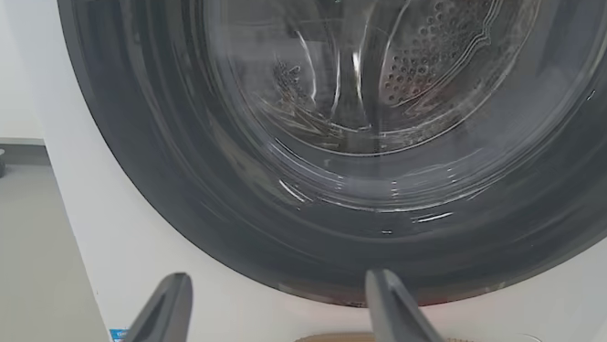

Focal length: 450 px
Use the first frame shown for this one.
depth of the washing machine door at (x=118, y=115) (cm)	34.7
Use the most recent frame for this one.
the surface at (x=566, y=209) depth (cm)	38.2
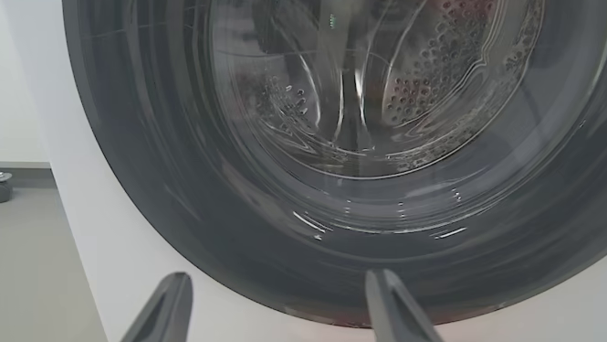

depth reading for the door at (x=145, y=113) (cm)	33.7
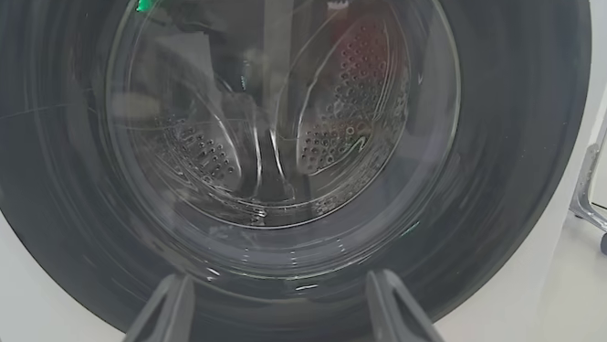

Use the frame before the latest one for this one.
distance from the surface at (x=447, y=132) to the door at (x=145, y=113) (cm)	25.7
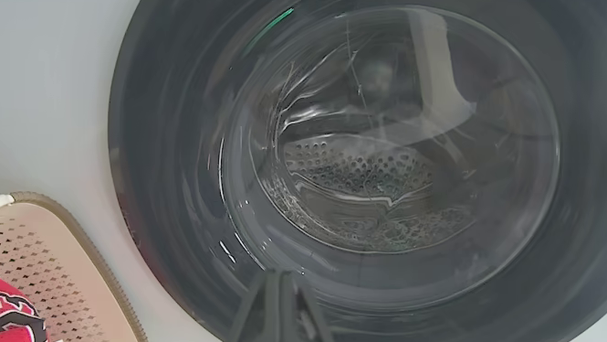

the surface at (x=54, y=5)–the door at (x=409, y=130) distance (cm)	32.4
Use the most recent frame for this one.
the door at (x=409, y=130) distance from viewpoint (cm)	43.7
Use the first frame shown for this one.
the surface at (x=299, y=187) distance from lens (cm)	40.0
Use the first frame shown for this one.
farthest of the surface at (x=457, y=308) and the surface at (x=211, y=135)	surface at (x=457, y=308)
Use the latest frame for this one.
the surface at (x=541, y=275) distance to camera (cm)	41.9
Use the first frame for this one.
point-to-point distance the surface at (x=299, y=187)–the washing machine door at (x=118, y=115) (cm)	16.1
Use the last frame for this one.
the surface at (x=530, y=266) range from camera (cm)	42.6
